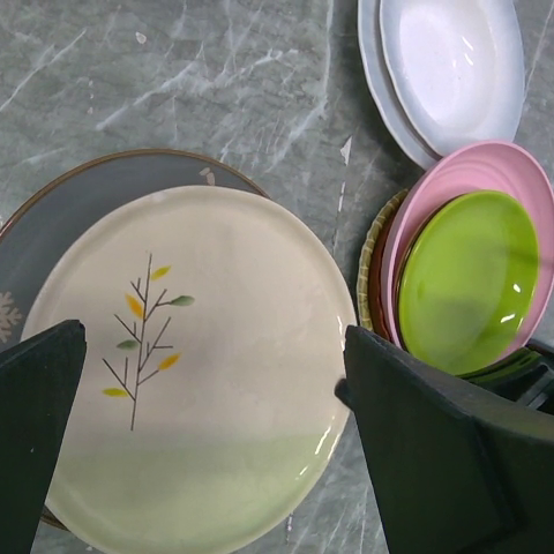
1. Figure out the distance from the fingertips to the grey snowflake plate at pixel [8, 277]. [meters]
Close to 0.113 m.
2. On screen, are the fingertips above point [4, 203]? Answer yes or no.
No.
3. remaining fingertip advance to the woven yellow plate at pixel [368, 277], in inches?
About 5.4 in.
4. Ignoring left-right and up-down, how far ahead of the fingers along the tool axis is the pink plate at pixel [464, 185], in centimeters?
About 20.0 cm, forward only.
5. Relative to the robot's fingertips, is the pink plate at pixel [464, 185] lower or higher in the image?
The pink plate at pixel [464, 185] is higher in the image.
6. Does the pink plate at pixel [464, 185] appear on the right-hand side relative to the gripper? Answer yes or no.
Yes
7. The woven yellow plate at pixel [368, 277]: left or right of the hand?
Hmm, right.
